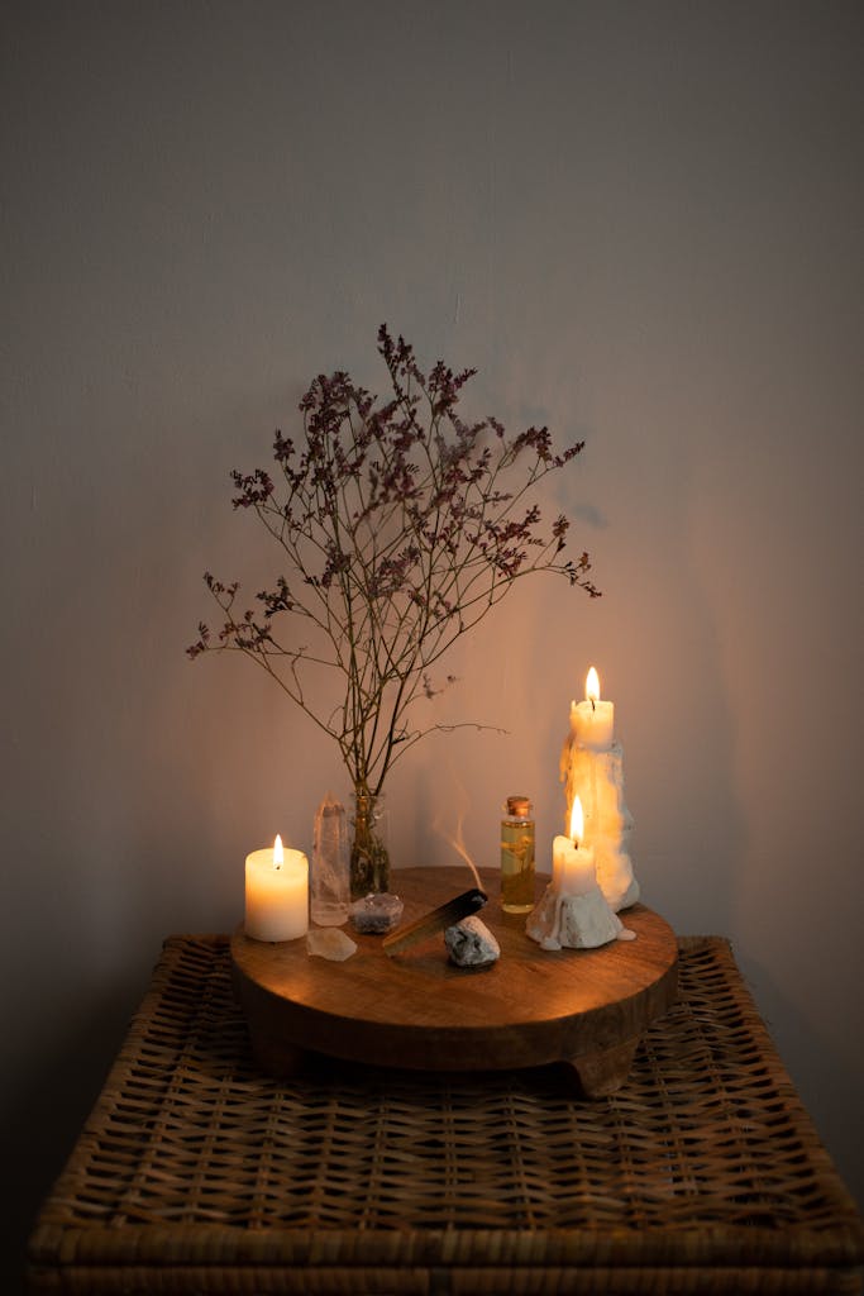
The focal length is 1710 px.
The clear glass vase at (370, 846) — how wide is it in reality in cm? 2.5 centimetres
The lit white candle at (277, 894) — how wide is it in reality in cm? 4.1 centimetres
The dried flower arrangement at (388, 558) — how wide is it in reality in cm? 27.7 centimetres
what length is the clear glass vase at (370, 846)
In cm, please. 7.3 centimetres
